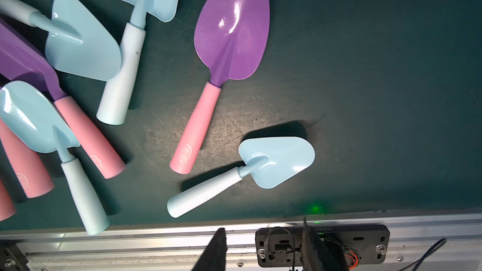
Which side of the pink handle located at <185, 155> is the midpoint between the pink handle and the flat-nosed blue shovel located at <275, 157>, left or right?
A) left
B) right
B) right
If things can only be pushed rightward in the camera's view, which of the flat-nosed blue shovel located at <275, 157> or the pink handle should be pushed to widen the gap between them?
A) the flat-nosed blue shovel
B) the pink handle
A) the flat-nosed blue shovel
